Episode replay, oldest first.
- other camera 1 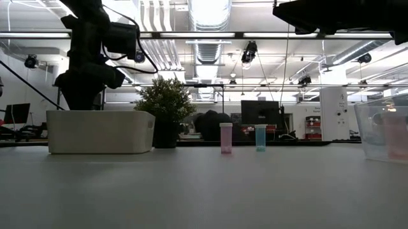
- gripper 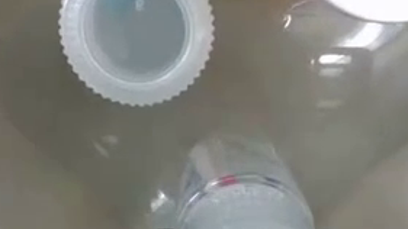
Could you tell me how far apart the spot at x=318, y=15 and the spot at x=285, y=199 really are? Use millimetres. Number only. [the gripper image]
88

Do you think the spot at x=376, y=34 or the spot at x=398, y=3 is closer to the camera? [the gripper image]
spot at x=398, y=3

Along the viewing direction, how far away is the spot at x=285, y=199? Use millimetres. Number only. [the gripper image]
96

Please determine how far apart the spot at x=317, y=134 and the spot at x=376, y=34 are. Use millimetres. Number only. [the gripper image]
40

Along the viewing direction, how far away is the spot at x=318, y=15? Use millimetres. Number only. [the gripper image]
164

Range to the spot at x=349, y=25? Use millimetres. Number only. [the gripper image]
165

